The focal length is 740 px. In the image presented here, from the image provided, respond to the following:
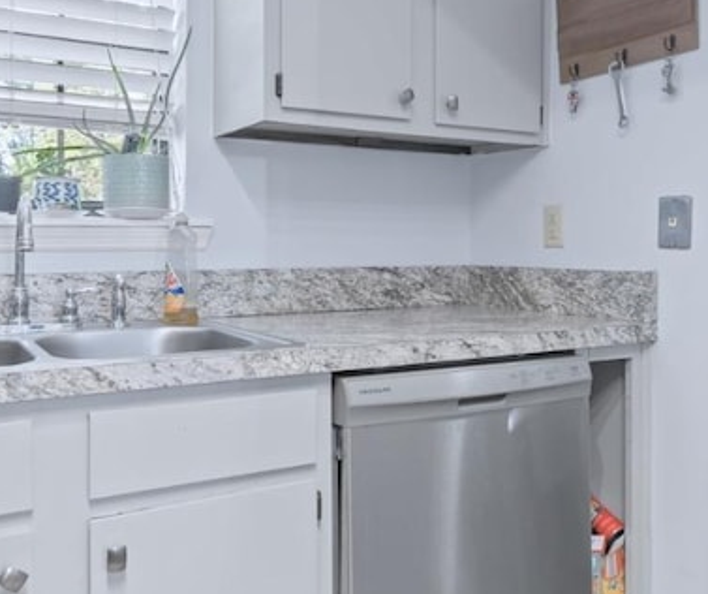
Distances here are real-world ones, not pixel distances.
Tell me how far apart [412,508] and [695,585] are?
790mm

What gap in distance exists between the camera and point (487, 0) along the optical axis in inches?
80.5

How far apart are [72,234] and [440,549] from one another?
1134mm

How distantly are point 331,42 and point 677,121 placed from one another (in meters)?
0.85

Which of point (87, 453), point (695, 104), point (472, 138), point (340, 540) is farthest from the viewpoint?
point (472, 138)

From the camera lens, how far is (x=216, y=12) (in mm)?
1974

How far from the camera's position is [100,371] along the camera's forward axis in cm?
122

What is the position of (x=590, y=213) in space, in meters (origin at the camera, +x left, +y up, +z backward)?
(-0.64, 0.23, -2.05)

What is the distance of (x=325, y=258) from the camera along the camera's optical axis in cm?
222

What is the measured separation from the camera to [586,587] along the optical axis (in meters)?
1.76

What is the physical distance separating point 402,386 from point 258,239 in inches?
31.3

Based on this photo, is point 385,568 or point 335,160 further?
point 335,160

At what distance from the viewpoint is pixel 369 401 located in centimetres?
144

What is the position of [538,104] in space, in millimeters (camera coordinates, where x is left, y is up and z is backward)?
(-531, 560, -2156)

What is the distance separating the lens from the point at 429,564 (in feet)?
4.99

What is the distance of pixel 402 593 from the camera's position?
4.93 feet

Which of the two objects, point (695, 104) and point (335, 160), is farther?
point (335, 160)

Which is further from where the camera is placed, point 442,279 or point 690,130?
point 442,279

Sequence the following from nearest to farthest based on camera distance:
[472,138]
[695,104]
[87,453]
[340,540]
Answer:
[87,453] → [340,540] → [695,104] → [472,138]

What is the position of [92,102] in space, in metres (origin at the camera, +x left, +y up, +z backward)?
(0.70, 0.52, -1.92)

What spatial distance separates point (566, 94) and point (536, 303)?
61 cm

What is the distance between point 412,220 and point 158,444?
1.32 m

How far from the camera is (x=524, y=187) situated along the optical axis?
2271 mm
